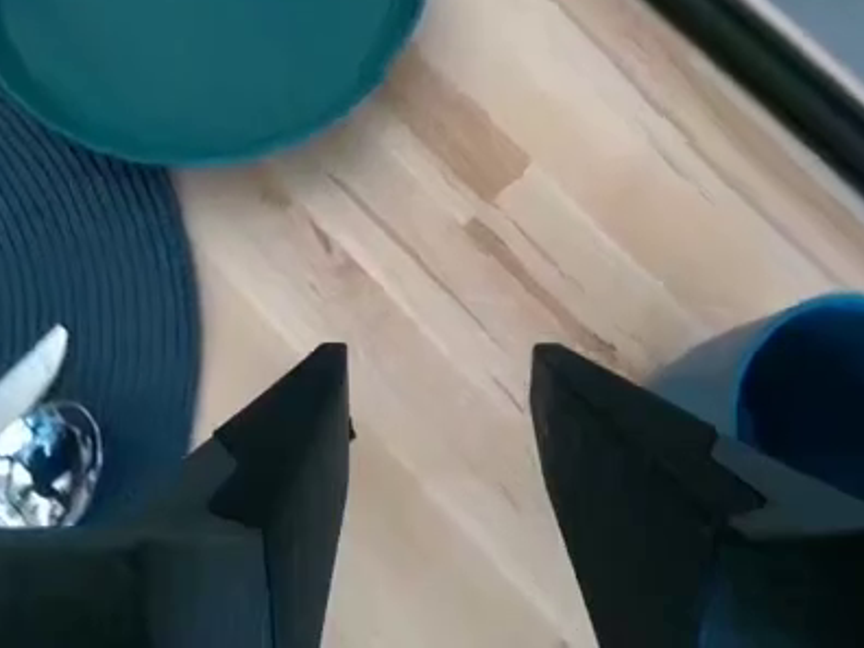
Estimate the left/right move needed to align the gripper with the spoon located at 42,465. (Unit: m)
0.130 meters left

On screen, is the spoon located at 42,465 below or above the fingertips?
below

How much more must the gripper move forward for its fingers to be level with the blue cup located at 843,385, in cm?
12.1 centimeters

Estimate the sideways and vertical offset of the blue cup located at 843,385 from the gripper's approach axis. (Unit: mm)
152 millimeters right; 73 millimeters down

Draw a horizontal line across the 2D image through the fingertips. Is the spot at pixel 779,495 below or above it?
below

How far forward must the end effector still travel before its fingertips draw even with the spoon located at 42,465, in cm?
11.3 centimeters

